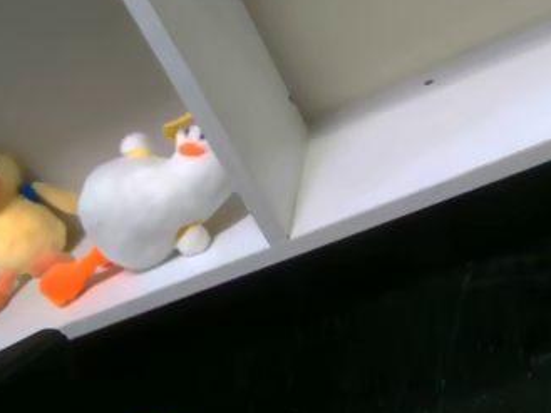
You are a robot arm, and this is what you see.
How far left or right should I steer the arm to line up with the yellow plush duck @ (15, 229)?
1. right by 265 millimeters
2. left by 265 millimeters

2

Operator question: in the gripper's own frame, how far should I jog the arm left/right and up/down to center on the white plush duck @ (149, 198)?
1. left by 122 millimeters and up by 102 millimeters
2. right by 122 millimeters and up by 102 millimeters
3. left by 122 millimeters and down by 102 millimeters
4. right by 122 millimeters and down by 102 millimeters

3

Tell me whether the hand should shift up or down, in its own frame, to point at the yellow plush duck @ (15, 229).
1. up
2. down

2

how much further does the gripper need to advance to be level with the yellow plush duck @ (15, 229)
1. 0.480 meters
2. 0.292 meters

2

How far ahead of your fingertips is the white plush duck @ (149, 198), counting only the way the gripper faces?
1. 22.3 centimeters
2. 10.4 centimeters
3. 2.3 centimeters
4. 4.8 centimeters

1

